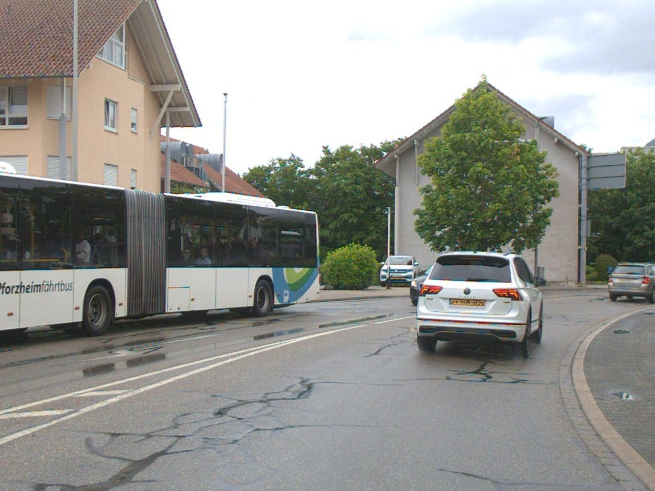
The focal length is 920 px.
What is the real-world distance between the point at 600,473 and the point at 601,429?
1904 mm

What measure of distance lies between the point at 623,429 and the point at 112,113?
3614 centimetres

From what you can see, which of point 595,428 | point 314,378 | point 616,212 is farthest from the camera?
point 616,212

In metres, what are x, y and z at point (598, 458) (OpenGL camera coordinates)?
(2.18, -1.64, -7.41)

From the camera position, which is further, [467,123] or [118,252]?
[467,123]

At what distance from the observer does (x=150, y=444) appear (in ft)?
24.3

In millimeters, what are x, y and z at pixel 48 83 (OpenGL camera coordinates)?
(-11352, 6274, -37197)

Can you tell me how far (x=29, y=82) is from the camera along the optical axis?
3597cm

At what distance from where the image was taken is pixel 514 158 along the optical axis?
160 feet

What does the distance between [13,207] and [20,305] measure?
2.04 m

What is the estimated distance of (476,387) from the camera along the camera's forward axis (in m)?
11.5

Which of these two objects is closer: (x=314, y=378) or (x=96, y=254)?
(x=314, y=378)

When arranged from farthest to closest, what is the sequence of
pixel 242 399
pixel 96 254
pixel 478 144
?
pixel 478 144
pixel 96 254
pixel 242 399

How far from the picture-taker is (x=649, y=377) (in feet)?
40.9

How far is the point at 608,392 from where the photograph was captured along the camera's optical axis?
11.1 meters

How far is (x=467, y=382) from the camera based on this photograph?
1173 cm

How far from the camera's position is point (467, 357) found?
1473 cm

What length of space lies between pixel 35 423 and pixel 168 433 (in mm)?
1285

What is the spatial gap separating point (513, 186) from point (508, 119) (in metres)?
4.97

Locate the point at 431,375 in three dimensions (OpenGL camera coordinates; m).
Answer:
(1.38, -1.66, -12.27)

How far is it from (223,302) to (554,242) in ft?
139

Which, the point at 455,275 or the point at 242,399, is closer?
the point at 242,399

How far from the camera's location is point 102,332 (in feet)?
57.6
